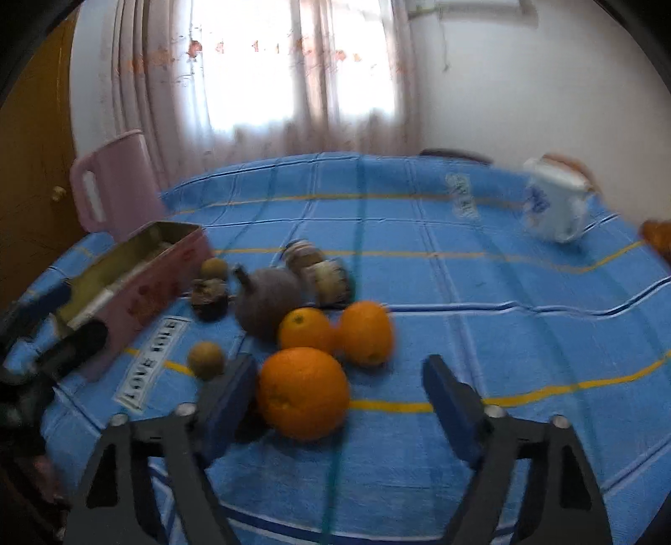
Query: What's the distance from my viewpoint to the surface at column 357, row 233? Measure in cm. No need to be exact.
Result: 29 cm.
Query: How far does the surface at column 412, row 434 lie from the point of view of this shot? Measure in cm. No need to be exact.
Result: 11 cm.
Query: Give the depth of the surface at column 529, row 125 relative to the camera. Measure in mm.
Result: 1377 mm.
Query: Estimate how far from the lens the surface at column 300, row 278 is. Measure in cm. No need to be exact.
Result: 20 cm.
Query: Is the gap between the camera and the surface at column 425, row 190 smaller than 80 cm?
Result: Yes.
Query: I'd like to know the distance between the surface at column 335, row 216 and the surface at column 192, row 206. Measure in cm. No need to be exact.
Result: 32 cm.
